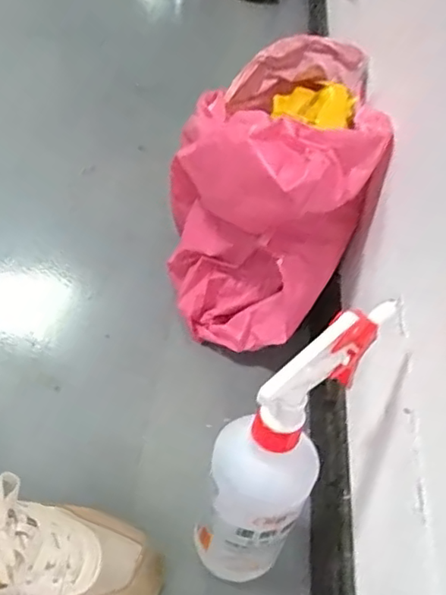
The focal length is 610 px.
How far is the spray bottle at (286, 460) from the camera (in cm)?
42.7
